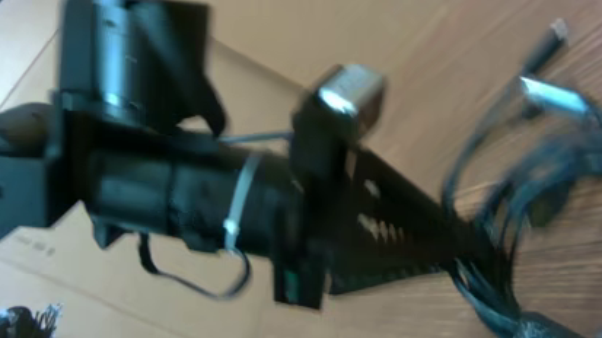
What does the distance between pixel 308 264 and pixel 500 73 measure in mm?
362

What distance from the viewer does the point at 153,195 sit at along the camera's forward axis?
236 millimetres

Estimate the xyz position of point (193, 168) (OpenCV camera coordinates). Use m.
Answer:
(-0.054, 0.000, 0.235)

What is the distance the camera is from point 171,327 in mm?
933

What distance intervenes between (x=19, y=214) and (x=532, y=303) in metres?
0.313

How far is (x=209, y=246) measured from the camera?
0.789ft

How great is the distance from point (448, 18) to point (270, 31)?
39.5 cm

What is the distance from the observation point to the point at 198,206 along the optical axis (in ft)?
0.760

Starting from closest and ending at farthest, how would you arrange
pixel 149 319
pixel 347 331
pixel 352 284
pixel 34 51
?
pixel 352 284 < pixel 347 331 < pixel 149 319 < pixel 34 51

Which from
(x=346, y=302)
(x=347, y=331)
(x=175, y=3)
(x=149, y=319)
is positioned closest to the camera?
(x=175, y=3)

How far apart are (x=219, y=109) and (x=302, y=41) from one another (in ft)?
2.488

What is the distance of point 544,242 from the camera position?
333 mm

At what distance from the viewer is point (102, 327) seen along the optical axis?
0.894 m

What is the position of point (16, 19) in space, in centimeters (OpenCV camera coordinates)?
(-63.7, -33.5, 102.4)

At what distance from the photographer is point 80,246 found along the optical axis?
3.007ft

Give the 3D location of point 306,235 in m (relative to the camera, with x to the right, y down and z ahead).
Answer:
(0.002, 0.030, 0.218)

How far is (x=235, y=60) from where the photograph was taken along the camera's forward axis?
1.144 metres

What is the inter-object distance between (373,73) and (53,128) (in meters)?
0.188

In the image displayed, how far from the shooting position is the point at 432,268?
9.29 inches

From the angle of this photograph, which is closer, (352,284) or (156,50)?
(156,50)

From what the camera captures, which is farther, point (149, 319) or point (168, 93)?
point (149, 319)

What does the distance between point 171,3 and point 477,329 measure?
1.012 ft
